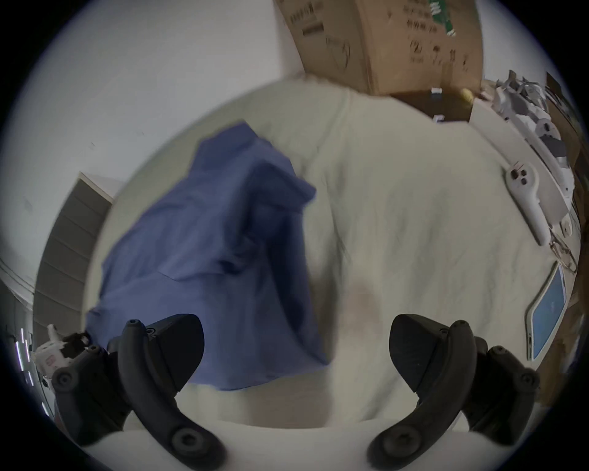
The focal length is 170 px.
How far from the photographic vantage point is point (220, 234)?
0.20 meters

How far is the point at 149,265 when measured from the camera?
24.0 cm

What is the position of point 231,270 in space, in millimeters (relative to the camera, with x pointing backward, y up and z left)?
(-185, -40, 70)

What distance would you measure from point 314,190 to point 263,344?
180 mm

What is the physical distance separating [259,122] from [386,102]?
30.4 centimetres

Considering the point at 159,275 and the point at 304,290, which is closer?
the point at 304,290

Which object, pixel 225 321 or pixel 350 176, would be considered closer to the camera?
pixel 225 321

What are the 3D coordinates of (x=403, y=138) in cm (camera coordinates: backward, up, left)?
(-21.4, 15.5, -17.5)

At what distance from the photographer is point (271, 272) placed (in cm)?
17.5

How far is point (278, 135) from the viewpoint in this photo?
11.73 inches

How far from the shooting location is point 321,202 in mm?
198

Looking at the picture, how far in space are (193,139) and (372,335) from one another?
693 mm

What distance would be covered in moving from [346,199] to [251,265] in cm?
12.9

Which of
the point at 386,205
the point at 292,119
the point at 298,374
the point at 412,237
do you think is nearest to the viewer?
the point at 298,374

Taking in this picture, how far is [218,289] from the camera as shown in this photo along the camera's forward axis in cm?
17.8

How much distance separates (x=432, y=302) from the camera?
0.12 metres

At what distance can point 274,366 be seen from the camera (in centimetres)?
13.1

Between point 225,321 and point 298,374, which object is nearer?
point 298,374

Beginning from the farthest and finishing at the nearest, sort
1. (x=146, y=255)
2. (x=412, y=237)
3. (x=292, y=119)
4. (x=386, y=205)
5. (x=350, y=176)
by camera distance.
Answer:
1. (x=292, y=119)
2. (x=146, y=255)
3. (x=350, y=176)
4. (x=386, y=205)
5. (x=412, y=237)

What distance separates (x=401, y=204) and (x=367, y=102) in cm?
29.4

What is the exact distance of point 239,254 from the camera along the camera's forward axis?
18.9 centimetres

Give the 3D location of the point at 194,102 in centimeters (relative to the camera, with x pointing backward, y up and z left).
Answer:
(-60.7, 67.0, 50.2)

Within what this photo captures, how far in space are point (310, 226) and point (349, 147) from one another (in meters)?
0.14
